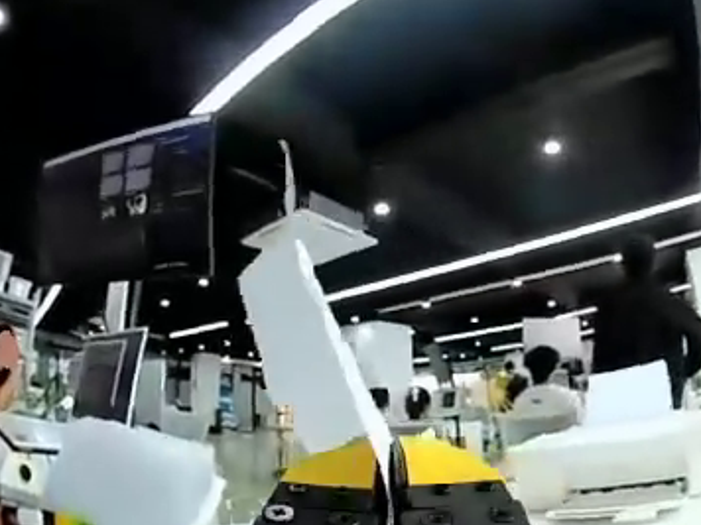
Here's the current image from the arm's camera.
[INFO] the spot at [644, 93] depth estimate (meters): 2.2
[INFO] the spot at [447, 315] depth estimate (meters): 5.8
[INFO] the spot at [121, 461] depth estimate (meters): 0.4
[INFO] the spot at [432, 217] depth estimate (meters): 4.0
